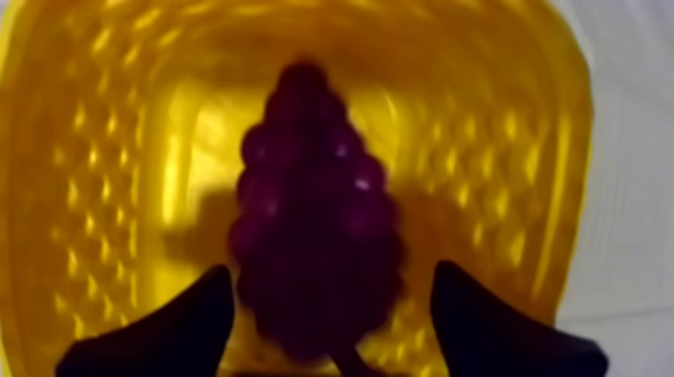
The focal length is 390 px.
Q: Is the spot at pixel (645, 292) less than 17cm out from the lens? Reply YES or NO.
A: NO.
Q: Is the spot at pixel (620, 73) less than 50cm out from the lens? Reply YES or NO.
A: YES.
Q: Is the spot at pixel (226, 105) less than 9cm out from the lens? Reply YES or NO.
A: NO.
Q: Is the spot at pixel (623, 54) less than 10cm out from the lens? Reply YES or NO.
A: NO.
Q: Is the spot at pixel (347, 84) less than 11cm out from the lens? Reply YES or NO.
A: NO.
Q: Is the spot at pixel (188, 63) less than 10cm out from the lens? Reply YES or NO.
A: NO.
